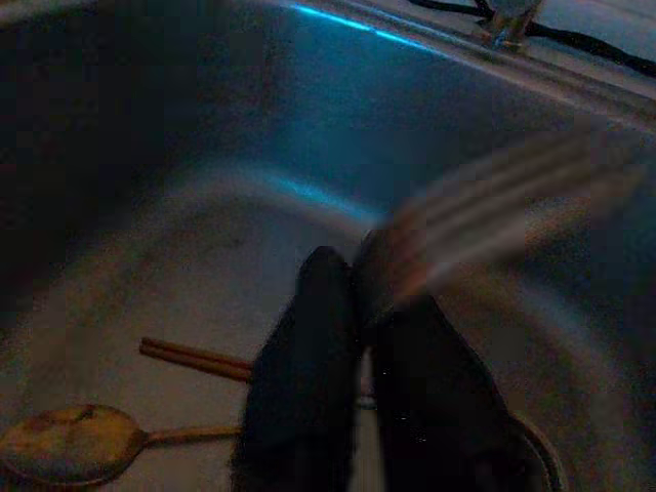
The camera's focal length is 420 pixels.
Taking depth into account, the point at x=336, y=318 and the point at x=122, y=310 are 25.7 centimeters apart.
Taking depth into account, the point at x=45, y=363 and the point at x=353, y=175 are 25.6 centimeters apart.
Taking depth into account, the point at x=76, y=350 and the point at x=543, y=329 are 35.0 centimeters apart.
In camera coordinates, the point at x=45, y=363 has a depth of 24.7 centimeters.
